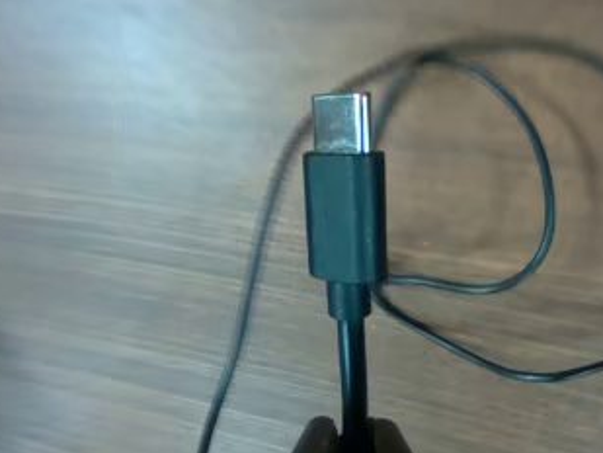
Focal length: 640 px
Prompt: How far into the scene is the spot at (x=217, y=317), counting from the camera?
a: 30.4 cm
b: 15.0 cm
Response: a

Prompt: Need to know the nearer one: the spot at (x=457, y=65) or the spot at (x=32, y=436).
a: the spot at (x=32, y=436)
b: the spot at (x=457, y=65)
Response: b

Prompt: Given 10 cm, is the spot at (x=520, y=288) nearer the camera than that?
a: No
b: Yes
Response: a

